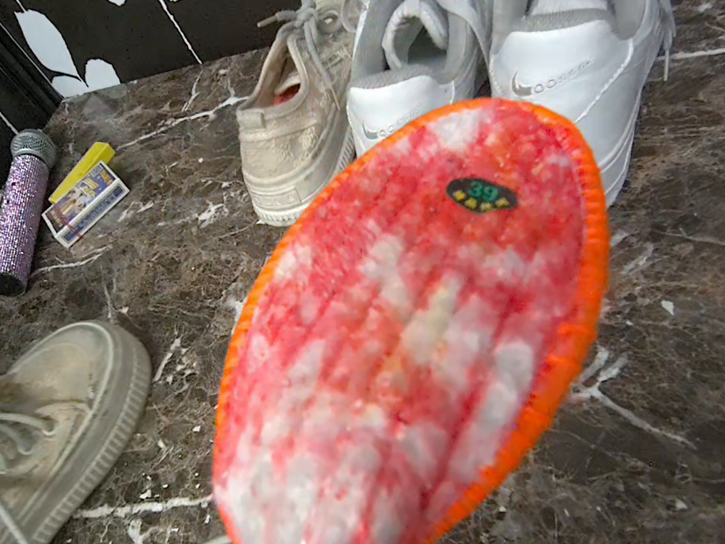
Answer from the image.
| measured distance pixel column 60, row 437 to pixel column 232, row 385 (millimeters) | 263 |
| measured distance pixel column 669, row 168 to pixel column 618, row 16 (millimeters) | 93 |
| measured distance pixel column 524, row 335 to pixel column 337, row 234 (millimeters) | 47 |
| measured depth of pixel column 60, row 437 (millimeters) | 283 |
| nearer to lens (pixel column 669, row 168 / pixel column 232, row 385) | pixel column 232, row 385 |
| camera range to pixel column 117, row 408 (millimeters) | 307 |
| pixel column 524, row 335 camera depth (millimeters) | 98 |
